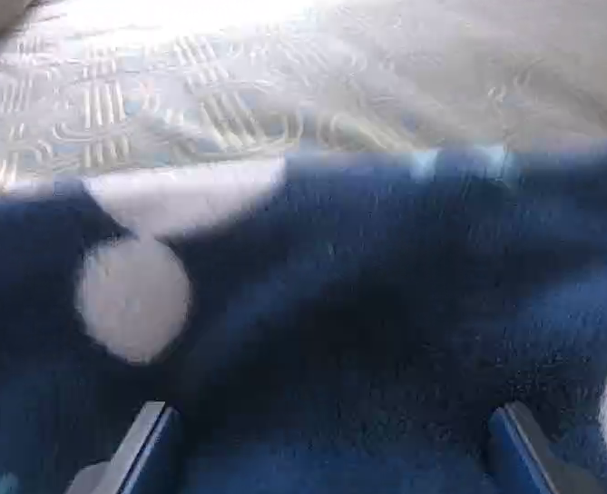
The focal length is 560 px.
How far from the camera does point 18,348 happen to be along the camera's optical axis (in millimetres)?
123

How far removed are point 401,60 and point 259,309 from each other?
0.270 m

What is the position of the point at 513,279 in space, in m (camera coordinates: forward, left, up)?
(0.136, -0.053, -0.008)

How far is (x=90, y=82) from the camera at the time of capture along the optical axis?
0.354 metres

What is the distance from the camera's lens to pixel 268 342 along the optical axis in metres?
0.124

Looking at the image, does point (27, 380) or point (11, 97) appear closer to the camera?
point (27, 380)

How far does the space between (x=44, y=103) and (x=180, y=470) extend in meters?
0.305

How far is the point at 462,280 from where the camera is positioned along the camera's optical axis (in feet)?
0.446

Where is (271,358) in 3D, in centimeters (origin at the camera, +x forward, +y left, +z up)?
(12.3, 0.7, -2.5)

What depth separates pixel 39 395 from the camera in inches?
4.65

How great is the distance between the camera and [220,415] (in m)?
0.118

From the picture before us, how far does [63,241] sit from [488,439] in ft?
0.364

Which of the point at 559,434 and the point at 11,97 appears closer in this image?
the point at 559,434

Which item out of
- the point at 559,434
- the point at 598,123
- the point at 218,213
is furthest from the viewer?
the point at 598,123

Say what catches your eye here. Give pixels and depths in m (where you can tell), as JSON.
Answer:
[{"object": "pants", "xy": [358, 358]}, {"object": "patterned bedspread", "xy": [196, 83], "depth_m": 0.332}]

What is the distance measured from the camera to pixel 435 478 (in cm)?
10.5

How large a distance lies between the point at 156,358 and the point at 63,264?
0.034 metres

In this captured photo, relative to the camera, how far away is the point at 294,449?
11.2 cm
